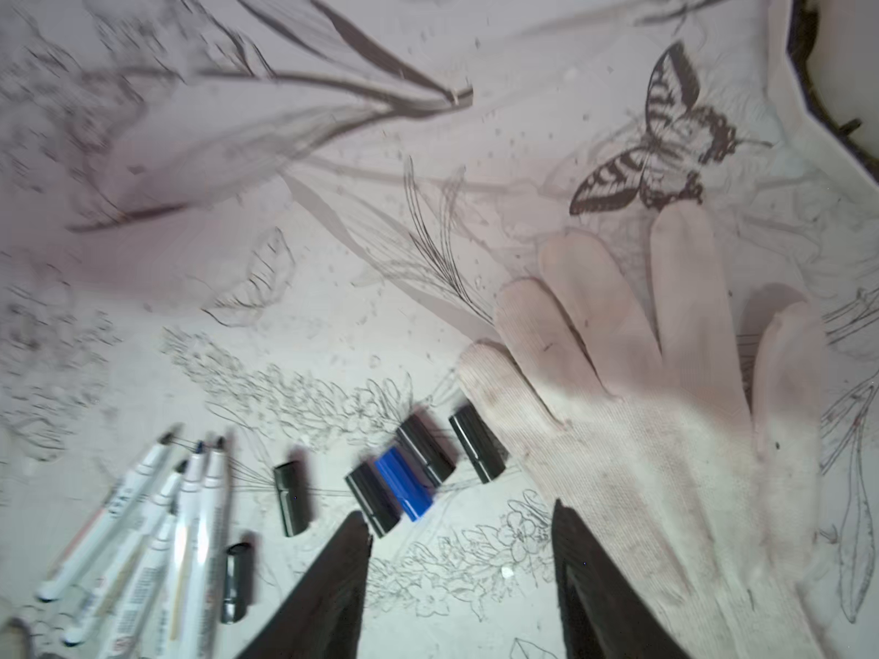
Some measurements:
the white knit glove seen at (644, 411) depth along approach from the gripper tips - 75 mm
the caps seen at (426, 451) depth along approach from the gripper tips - 75 mm
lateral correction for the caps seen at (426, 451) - Left
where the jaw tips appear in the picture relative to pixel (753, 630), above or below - Above
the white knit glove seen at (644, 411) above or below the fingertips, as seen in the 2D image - Above
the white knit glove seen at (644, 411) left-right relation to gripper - Right
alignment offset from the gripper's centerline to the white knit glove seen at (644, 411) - Right: 85 mm, down: 23 mm
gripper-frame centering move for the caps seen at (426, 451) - Left: 18 mm, down: 47 mm
